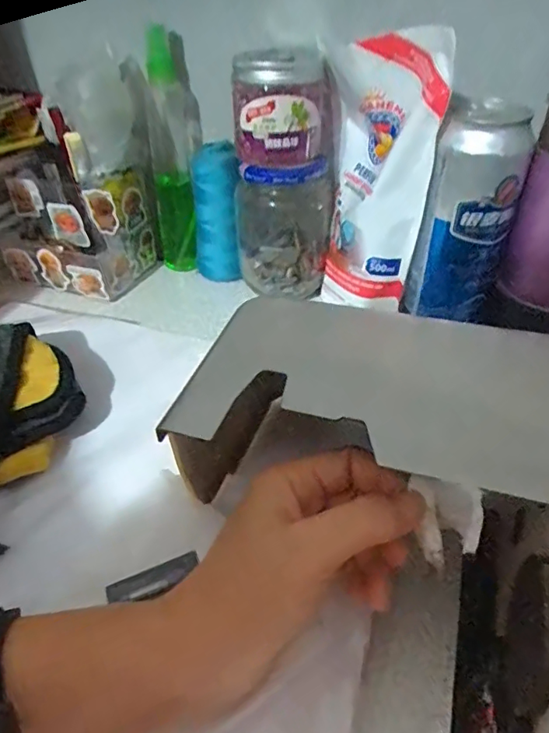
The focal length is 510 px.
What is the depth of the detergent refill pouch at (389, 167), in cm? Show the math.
Endpoints: (392, 31), (387, 310)
True span ≈ 21.5 cm
Apparent span = √((392 - 387)² + (310 - 31)²) = 279 px
Distance = focal length × true span / apparent span = 510 × 21.5 / 279 = 39.3 cm
